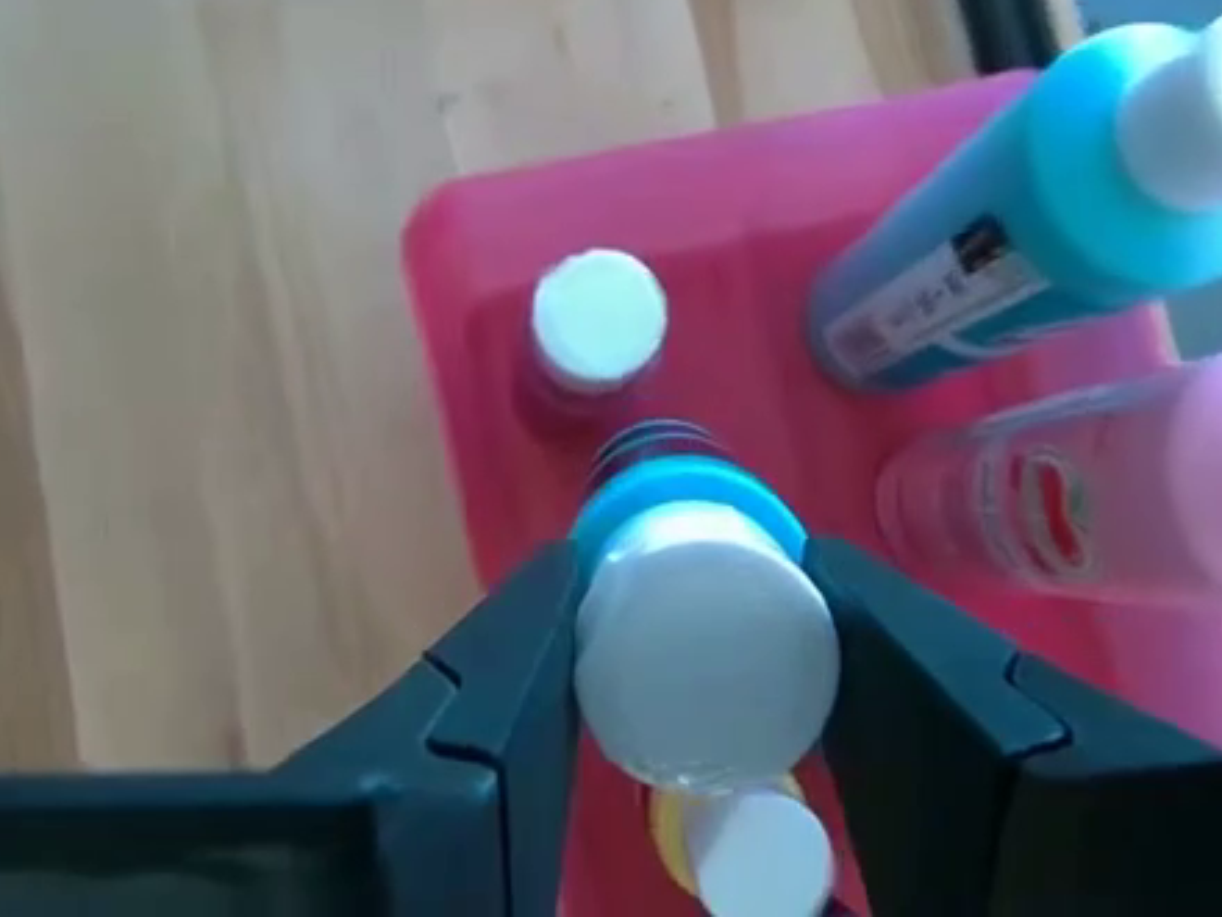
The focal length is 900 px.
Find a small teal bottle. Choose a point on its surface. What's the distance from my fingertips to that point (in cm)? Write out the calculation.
Where the fingertips would meet: at (705, 568), depth ≈ 10.9 cm
Small teal bottle: at (1103, 204), depth ≈ 15.5 cm
Ahead = object depth − fingertip depth = 15.5 − 10.9 = 4.6 cm
Right of the fingertips ≈ 7.4 cm
Down from the fingertips ≈ -5.5 cm
Distance = √(ahead² + right² + down²) = √(4.6² + 7.4² + (-5.5)²) = 10.3 cm
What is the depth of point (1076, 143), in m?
0.156
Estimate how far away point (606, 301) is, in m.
0.181
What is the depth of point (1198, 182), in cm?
14.4
